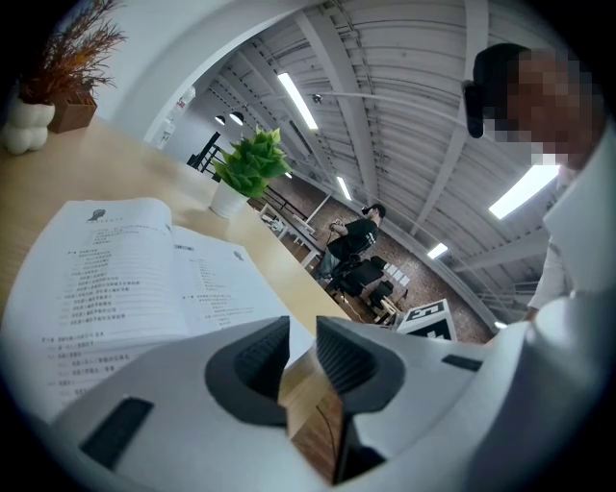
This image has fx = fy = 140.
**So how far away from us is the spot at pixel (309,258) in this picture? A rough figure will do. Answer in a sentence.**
That's 157 cm.

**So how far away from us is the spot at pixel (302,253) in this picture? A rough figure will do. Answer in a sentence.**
That's 341 cm.

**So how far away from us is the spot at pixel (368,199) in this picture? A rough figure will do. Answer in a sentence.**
That's 407 cm.

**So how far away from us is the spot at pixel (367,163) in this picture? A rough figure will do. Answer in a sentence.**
That's 275 cm.

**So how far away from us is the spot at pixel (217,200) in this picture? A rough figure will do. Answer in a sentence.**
That's 39 cm.

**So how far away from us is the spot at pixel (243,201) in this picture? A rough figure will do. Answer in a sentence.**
That's 42 cm.

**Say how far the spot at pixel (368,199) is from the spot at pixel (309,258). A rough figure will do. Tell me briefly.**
Roughly 345 cm.

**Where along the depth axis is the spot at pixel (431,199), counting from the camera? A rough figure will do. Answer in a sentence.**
Its depth is about 212 cm.

